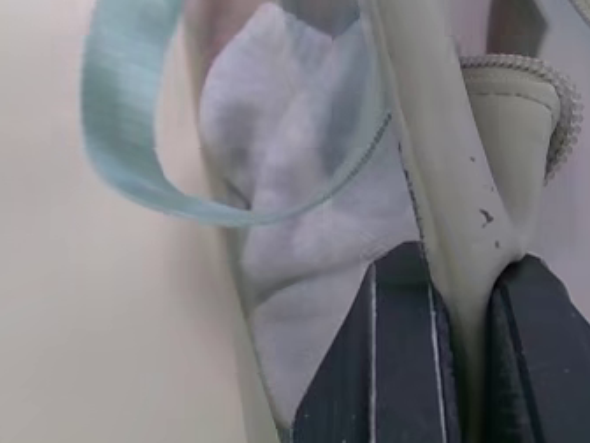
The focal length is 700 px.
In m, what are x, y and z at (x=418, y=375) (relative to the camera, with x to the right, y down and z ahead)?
(0.012, 0.014, 0.064)

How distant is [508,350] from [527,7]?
3.16 inches

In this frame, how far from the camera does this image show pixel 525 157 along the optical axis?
0.088 meters

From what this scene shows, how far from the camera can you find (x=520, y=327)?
67 millimetres

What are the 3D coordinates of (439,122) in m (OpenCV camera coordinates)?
(0.018, -0.012, 0.083)

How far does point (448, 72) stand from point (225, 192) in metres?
0.145

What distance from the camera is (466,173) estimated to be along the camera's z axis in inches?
3.15

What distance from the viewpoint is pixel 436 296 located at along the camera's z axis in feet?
0.246

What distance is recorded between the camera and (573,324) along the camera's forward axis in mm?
68

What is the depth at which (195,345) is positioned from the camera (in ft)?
0.683

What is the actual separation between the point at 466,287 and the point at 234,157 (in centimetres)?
14.2

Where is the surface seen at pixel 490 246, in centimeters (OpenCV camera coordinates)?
(2.2, 0.3, 7.7)

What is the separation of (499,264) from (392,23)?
0.035m

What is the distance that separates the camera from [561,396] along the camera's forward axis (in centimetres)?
6.1

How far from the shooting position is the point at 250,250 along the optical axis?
198mm

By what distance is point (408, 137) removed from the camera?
84 mm
